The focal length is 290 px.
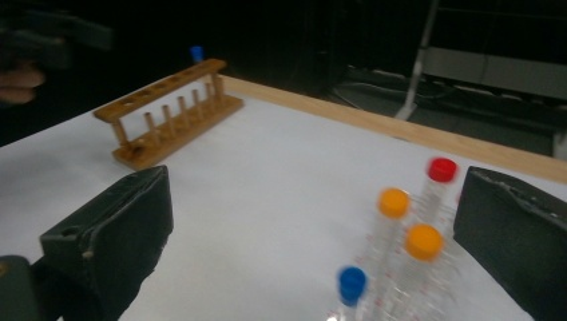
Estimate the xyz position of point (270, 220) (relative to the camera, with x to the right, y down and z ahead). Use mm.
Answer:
(-14, 70, 347)

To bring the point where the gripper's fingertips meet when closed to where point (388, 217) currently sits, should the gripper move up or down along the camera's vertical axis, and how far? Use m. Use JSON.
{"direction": "down", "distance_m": 0.031}

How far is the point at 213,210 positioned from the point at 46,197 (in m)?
0.231

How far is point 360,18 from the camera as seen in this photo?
2044 millimetres

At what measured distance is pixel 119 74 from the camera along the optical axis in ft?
3.663

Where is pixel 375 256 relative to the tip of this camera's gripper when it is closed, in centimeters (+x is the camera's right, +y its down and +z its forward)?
(6.3, 6.6, 11.4)

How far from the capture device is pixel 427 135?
510mm

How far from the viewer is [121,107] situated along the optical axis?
403mm

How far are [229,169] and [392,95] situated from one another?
5.865ft

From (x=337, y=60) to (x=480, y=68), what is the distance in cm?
77.5

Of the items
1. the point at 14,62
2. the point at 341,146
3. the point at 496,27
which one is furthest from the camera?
the point at 496,27

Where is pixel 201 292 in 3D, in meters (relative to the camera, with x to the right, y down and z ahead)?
(-0.078, 0.126, 0.278)

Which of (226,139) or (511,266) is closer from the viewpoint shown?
(511,266)

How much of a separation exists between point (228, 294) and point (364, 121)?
1.327ft

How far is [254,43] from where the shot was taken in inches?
67.57

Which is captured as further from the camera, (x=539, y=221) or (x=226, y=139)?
(x=226, y=139)

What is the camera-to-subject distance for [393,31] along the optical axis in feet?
6.604

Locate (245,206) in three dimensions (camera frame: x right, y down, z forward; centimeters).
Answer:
(-4.6, 5.7, 36.5)

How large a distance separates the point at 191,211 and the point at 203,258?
0.238 feet

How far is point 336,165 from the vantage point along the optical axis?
0.426 meters

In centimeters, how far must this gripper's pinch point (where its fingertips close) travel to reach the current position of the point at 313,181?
29.0

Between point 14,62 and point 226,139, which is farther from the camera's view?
point 226,139

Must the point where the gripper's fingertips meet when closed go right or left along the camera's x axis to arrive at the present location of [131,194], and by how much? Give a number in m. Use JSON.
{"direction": "left", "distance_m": 0.045}

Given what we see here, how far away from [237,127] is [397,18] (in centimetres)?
190.9

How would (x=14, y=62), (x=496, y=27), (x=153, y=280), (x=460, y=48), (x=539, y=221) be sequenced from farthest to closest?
(x=460, y=48)
(x=496, y=27)
(x=14, y=62)
(x=153, y=280)
(x=539, y=221)

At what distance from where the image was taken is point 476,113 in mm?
1711

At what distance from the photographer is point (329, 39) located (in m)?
1.657
